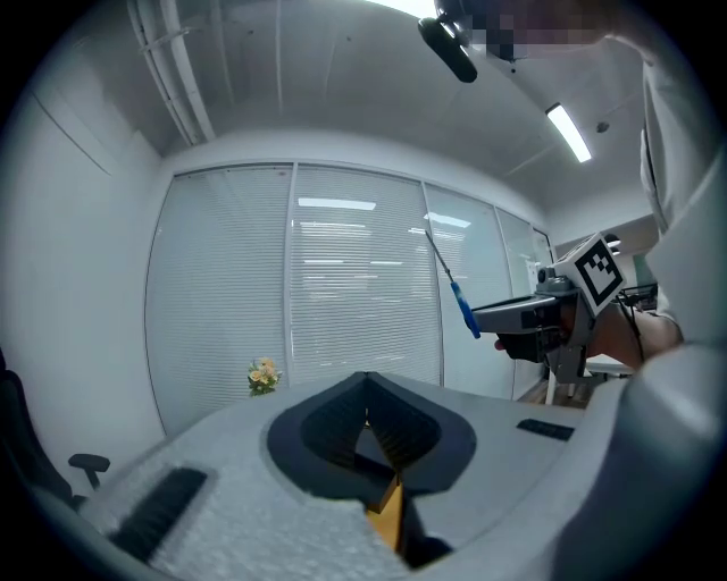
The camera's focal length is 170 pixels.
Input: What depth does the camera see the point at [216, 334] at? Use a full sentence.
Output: The estimated depth of the point at [216, 334] from the camera is 32.4 inches.
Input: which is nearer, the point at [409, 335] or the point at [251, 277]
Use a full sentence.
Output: Of the point at [409, 335] and the point at [251, 277], the lower depth value goes to the point at [251, 277].
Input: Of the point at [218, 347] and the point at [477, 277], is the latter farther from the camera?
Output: yes
